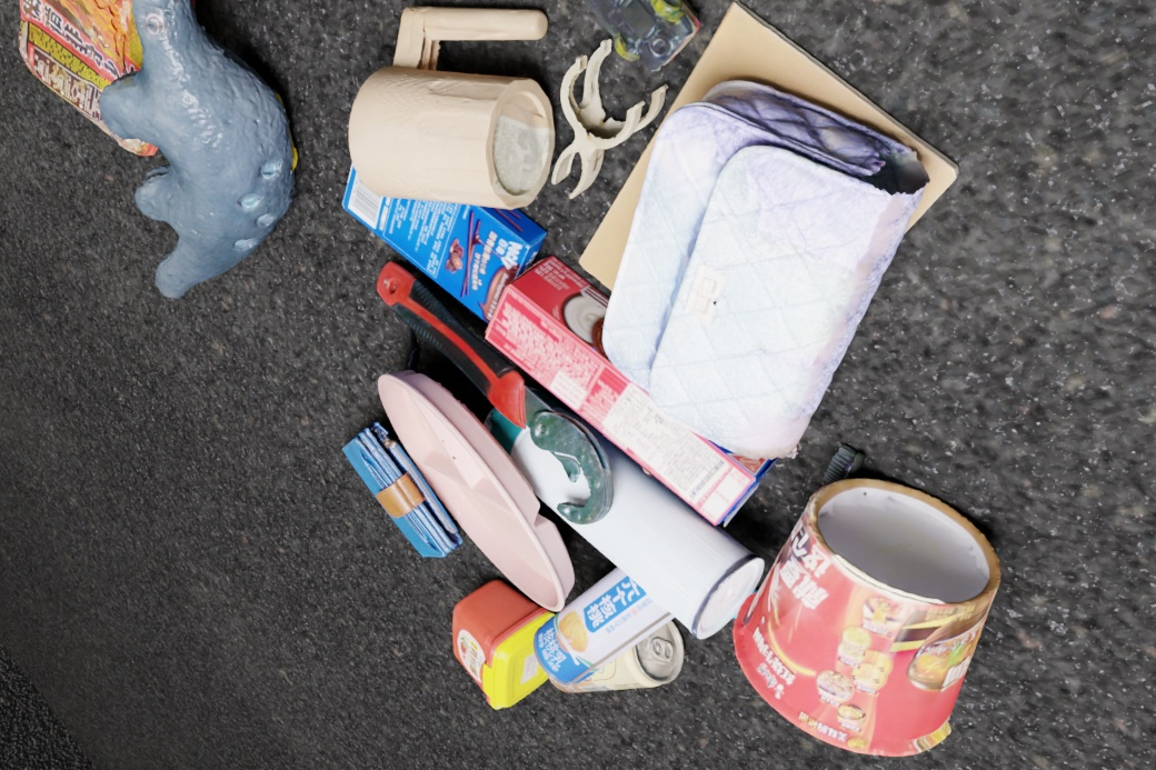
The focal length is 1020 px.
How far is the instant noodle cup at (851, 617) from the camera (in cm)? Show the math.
Edge pixels: (908, 487), (824, 743)
Physical span ≈ 15.9 cm
Apparent span = √((908 - 824)² + (743 - 487)²) = 269 px
Distance from the camera = focal length × physical span / apparent span = 1020 × 15.9 / 269 = 60.3 cm
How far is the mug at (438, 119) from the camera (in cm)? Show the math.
Edge pixels: (348, 119), (554, 119)
Physical span ≈ 12.9 cm
Apparent span = 554 - 348 = 206 px
Distance from the camera = focal length × physical span / apparent span = 1020 × 12.9 / 206 = 63.9 cm
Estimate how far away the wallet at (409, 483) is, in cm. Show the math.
Edge pixels: (359, 432), (447, 555)
Physical span ≈ 13.7 cm
Apparent span = √((447 - 359)² + (555 - 432)²) = 151 px
Distance from the camera = focal length × physical span / apparent span = 1020 × 13.7 / 151 = 92.5 cm
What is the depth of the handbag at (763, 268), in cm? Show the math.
Edge pixels: (821, 105), (665, 414)
Physical span ≈ 19.2 cm
Apparent span = √((821 - 665)² + (414 - 105)²) = 346 px
Distance from the camera = focal length × physical span / apparent span = 1020 × 19.2 / 346 = 56.6 cm
